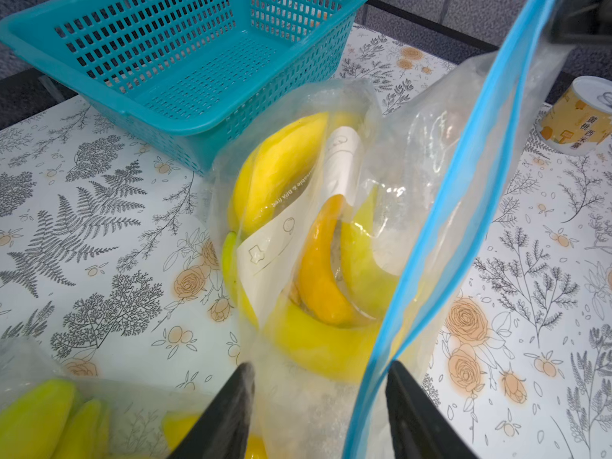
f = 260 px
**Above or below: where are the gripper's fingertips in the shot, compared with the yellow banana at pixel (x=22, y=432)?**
above

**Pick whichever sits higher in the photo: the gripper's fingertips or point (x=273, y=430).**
the gripper's fingertips

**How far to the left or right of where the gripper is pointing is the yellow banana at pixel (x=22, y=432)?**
left: 14 cm

